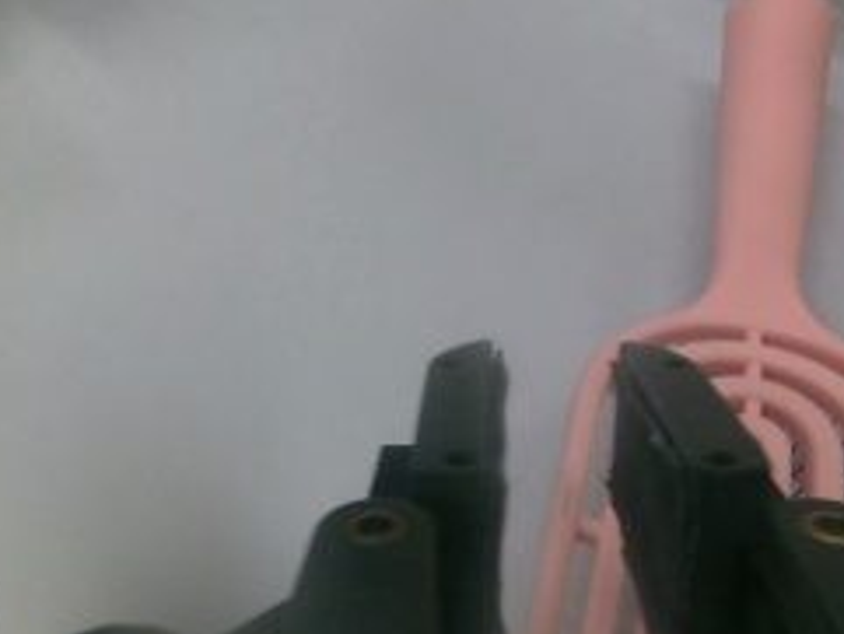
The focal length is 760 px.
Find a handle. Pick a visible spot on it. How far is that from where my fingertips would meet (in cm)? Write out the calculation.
Where the fingertips would meet: pixel (549, 399), depth ≈ 11.2 cm
Handle: pixel (782, 19), depth ≈ 20.1 cm
Forward = object depth − fingertip depth = 20.1 − 11.2 = 8.9 cm
Right of the fingertips ≈ 6.9 cm
Down from the fingertips ≈ -9.6 cm
Distance = √(forward² + right² + down²) = √(8.9² + 6.9² + (-9.6)²) = 14.8 cm
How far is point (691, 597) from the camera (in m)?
0.07
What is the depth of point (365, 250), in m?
0.23
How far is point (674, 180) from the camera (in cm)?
22.5
